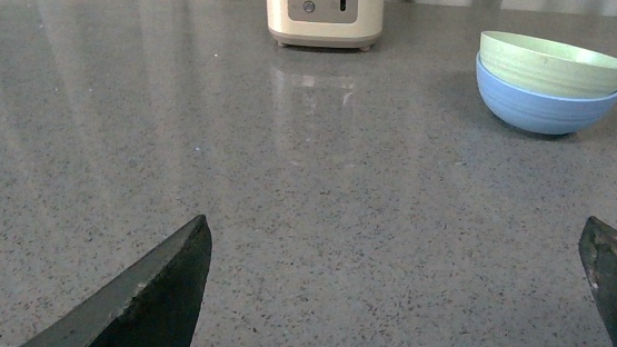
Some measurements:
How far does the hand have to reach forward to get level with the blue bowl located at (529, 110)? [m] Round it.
approximately 0.26 meters
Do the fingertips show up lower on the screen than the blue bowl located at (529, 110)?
yes
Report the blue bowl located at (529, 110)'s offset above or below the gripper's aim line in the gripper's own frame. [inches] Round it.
down 4 inches
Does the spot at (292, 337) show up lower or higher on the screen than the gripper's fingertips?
lower
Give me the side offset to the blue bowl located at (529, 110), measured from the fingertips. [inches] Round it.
right 6 inches
